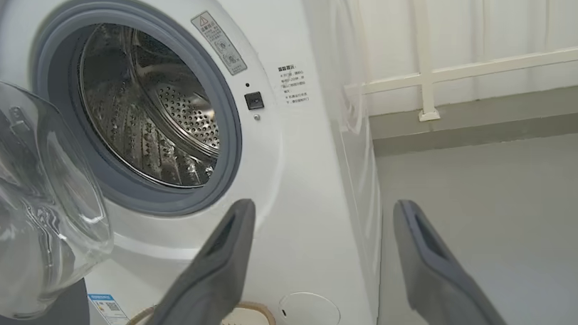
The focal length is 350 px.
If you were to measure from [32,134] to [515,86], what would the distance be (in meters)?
1.335

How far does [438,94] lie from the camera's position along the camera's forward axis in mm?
1232

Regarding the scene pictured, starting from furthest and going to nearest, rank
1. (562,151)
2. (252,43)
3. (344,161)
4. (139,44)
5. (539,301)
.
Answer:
(562,151)
(139,44)
(539,301)
(344,161)
(252,43)

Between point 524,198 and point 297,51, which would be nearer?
point 297,51

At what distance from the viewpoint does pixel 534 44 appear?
103.6 cm

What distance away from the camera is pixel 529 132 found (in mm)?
1037

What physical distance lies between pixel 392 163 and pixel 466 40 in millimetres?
460

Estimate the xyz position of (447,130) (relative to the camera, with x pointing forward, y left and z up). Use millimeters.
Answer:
(1098, -505, 102)

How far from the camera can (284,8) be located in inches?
14.54

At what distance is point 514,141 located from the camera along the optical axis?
1.043 meters

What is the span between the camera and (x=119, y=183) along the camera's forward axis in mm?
594

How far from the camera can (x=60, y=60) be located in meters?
0.511

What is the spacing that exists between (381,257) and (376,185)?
0.535 ft

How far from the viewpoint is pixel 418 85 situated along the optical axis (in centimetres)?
114.3

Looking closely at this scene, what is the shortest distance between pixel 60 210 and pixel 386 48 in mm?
1038

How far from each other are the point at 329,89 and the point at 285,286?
32.7 centimetres

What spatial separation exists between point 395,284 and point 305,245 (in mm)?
276

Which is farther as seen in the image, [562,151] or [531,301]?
[562,151]

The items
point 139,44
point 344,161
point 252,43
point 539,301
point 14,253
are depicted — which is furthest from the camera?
point 139,44

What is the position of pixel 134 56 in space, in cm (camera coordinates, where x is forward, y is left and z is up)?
(77.2, 33.1, 22.8)

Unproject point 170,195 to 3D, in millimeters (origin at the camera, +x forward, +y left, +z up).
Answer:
(589, 192, -54)

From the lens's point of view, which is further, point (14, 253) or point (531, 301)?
point (531, 301)

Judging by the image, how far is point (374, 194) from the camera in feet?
2.500
